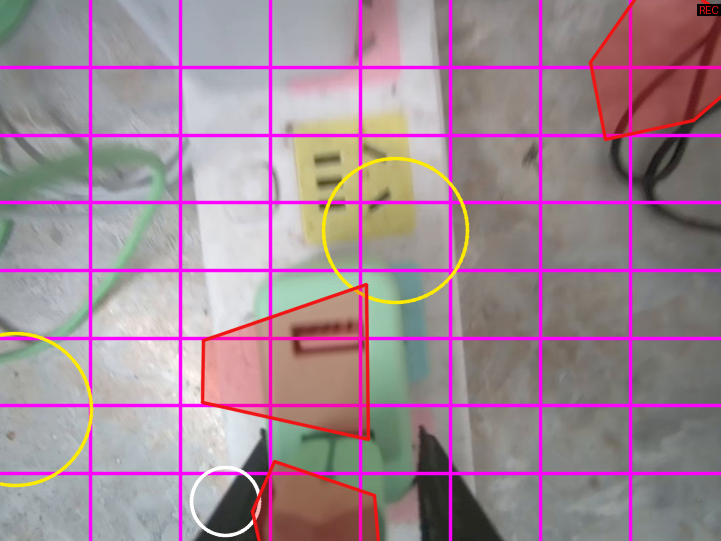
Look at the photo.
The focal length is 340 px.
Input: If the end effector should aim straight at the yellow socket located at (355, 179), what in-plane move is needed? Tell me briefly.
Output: 0.4 centimeters to the right and 6.3 centimeters up, roughly.
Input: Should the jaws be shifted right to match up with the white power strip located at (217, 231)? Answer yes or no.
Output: No
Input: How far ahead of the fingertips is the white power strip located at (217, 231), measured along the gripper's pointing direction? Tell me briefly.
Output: Around 3.6 centimeters forward.
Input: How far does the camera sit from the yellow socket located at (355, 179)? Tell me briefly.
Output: 10.1 centimeters.
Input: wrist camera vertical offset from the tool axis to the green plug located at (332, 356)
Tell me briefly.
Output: I'd say 4.9 centimeters up.
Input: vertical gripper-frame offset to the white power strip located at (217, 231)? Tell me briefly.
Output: Roughly 4.9 centimeters up.
